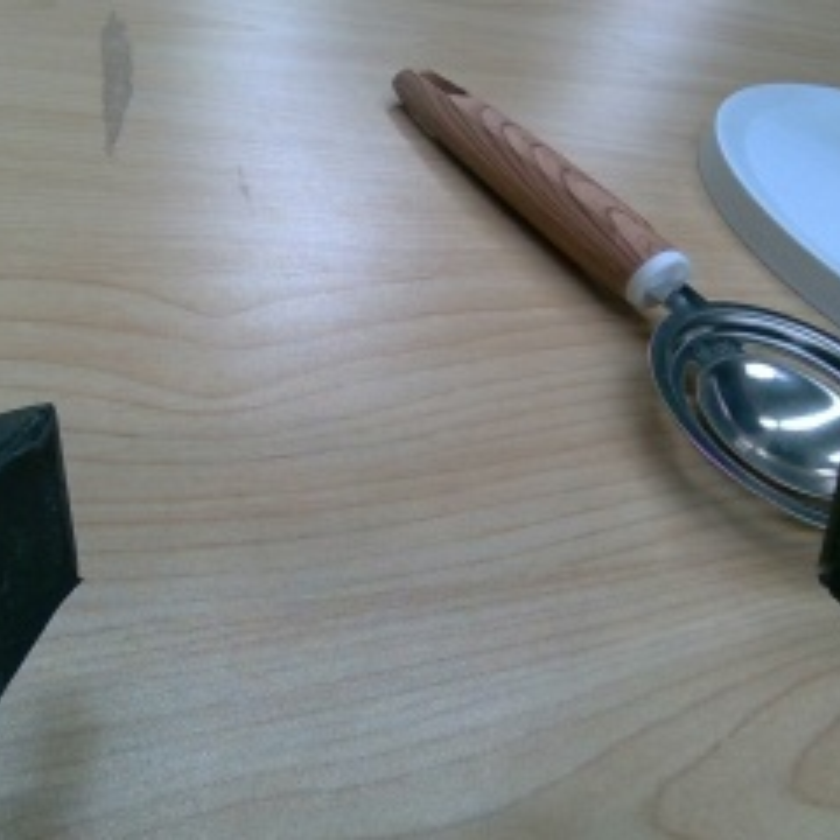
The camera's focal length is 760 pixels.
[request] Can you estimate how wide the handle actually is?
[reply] 0.020 meters.
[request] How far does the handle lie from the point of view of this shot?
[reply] 0.202 meters.
